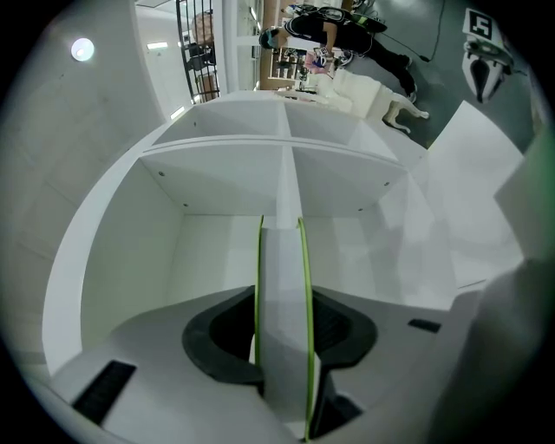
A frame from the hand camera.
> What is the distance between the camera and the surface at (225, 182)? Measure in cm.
27.6 centimetres.
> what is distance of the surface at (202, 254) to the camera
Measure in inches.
13.2 inches.
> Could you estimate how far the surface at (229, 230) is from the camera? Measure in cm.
37.6 centimetres.
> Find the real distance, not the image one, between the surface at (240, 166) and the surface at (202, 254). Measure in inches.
10.3 inches.
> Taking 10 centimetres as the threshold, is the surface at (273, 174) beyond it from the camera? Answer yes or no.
Yes.
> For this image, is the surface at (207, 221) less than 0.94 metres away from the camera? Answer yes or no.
Yes.
